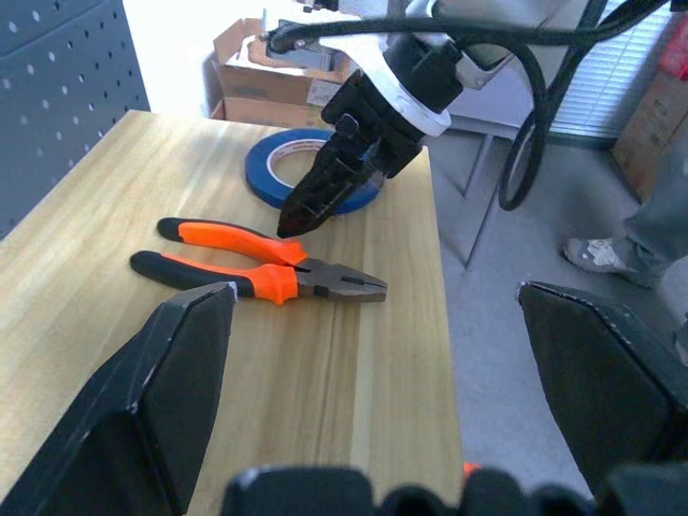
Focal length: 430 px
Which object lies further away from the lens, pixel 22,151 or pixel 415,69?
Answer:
pixel 22,151
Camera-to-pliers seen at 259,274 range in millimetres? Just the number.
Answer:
246
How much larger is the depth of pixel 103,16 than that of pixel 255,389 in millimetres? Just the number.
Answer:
139
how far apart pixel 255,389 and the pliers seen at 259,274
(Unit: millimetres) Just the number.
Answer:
66
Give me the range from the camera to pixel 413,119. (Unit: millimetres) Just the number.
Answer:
231
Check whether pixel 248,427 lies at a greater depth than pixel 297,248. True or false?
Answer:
false
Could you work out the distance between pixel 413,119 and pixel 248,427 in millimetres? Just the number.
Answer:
179
